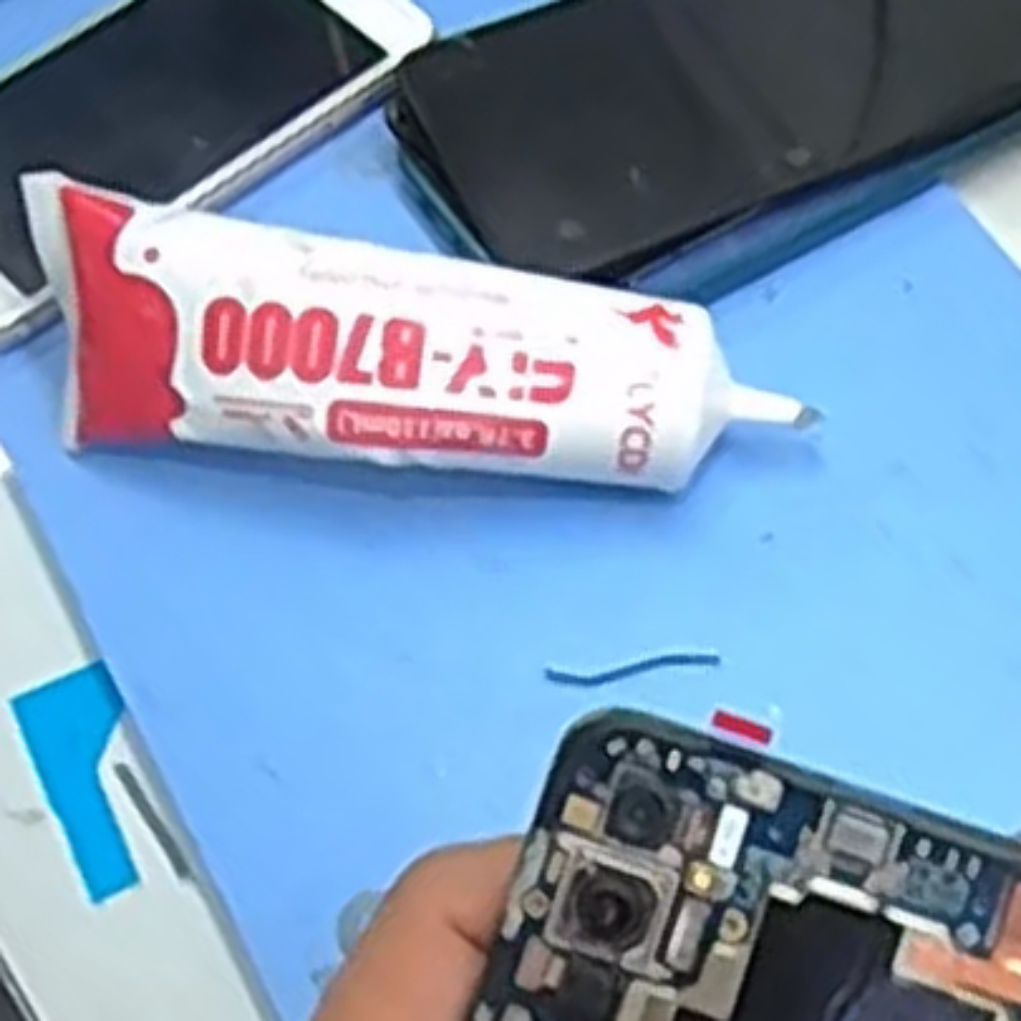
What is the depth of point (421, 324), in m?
0.351
